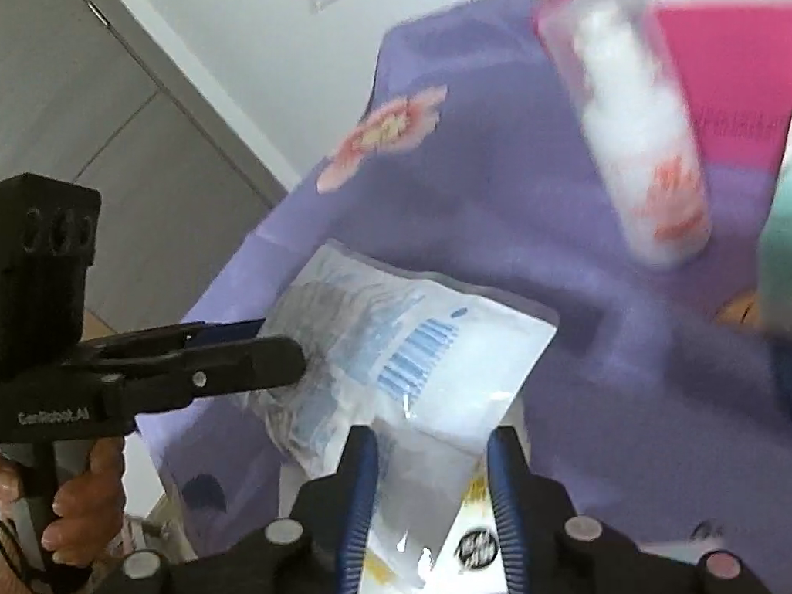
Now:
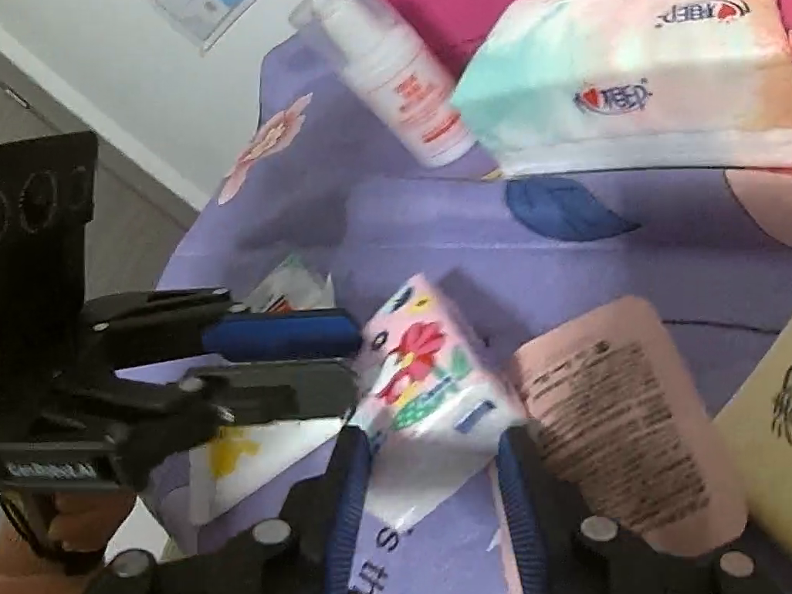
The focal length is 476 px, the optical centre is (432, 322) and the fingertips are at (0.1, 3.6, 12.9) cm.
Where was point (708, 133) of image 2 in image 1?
out of view
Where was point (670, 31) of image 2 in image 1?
out of view
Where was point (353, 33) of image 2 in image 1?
[622, 83]
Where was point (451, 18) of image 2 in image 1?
[702, 82]
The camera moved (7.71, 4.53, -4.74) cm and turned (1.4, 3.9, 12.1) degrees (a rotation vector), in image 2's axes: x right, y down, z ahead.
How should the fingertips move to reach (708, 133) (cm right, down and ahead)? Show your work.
Match in image 1: out of view, so can't triangulate
Depth ≈ 12.7 cm
Right of the camera ≈ 9.0 cm
Down from the camera ≈ -6.2 cm
From the fingertips = (right, down, depth) − fingertips = (9.0, -6.2, 12.7) − (0.1, 3.6, 12.9) = (8.9, -9.8, -0.2) cm
Between the fingers? no
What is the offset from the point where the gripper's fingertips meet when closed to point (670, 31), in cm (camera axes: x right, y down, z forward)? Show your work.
Match in image 1: out of view, so can't triangulate
Depth ≈ 11.3 cm
Right of the camera ≈ 7.4 cm
Down from the camera ≈ -9.0 cm
From the fingertips = (right, down, depth) − fingertips = (7.4, -9.0, 11.3) − (0.1, 3.6, 12.9) = (7.3, -12.6, -1.6) cm
Between the fingers? no
